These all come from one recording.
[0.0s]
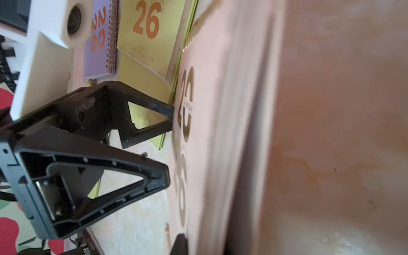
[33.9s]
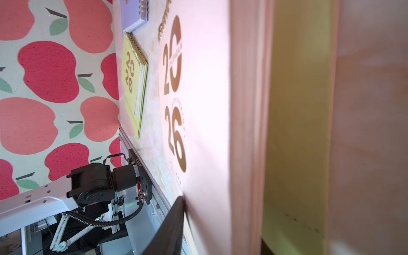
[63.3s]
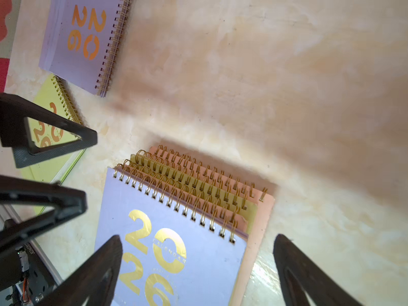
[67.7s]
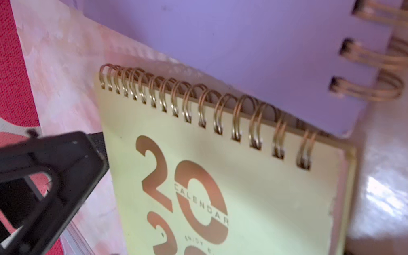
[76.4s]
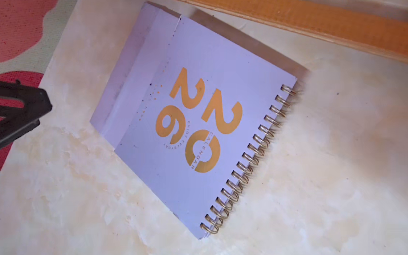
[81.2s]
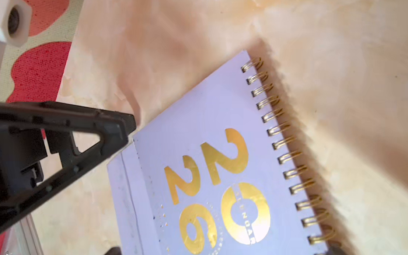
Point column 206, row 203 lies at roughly 0.18 m from the camera.
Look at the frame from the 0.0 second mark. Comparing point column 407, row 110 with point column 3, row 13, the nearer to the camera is point column 407, row 110.
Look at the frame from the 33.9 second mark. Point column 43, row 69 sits 0.47 m from the camera.
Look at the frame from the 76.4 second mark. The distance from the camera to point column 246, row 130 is 0.20 m.
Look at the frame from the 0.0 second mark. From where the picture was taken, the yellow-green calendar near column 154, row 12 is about 0.24 m away.
